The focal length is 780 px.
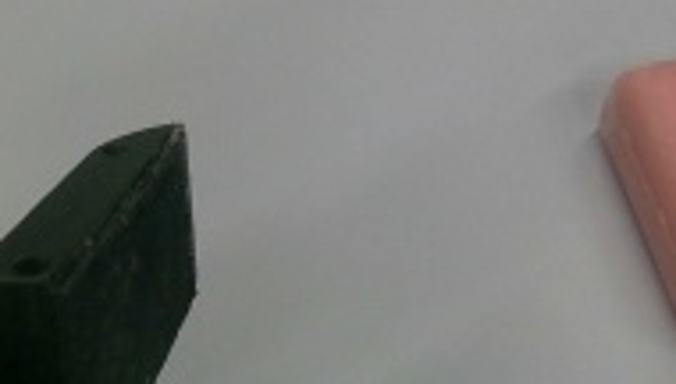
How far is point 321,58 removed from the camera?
23.8 cm

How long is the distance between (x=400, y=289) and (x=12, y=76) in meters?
0.131

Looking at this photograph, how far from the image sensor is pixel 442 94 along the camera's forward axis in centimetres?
23.3

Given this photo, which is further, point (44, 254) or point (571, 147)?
point (571, 147)

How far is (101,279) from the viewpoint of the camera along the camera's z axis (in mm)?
75

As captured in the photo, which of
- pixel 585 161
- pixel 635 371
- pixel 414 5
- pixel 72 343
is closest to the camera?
pixel 72 343

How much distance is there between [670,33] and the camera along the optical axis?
24.8 centimetres

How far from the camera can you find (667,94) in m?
0.202

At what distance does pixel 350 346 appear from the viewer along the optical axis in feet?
0.635

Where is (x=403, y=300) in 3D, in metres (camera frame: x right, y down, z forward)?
(0.017, 0.027, 0.200)

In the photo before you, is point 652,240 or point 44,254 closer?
point 44,254

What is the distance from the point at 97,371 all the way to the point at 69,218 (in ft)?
0.049

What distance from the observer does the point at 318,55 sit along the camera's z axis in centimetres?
23.9

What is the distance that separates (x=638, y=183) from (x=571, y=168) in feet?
0.077

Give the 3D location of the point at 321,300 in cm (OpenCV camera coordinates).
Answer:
(-0.4, 2.7, 19.9)

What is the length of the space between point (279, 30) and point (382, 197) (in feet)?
0.222

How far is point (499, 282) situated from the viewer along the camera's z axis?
203 mm

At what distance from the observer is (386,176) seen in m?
0.218

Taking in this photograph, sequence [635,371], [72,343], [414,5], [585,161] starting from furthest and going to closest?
[414,5]
[585,161]
[635,371]
[72,343]

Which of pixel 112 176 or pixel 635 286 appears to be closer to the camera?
pixel 112 176

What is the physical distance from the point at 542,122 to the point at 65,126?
139 mm

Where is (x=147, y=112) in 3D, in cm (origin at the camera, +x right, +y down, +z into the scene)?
(-5.5, -2.4, 22.7)
